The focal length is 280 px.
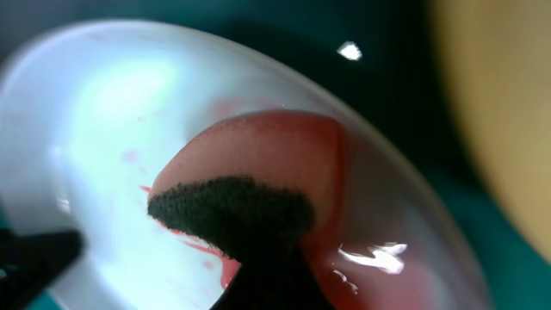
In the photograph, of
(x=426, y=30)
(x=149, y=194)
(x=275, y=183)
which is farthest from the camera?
(x=149, y=194)

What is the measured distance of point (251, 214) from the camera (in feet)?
0.281

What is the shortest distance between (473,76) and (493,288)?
0.072 m

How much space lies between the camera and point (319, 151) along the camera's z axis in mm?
91

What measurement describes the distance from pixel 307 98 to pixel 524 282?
0.085m

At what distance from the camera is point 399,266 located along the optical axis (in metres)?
0.100

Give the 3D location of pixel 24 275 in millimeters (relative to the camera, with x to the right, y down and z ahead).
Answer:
(-114, 56, 127)

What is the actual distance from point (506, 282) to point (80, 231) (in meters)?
0.179

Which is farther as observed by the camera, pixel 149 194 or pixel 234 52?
pixel 149 194

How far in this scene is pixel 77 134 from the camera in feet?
0.427

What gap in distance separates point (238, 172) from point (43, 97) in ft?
0.344

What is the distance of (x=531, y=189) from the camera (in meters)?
0.073

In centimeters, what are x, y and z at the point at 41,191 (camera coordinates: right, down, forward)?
(-11.5, 1.9, 13.8)

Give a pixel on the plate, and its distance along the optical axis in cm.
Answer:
(102, 112), 11.9 cm

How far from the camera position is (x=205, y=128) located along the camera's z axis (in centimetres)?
10.2

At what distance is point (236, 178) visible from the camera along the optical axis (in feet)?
0.291

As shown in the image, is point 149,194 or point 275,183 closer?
point 275,183

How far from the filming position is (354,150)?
9.0cm
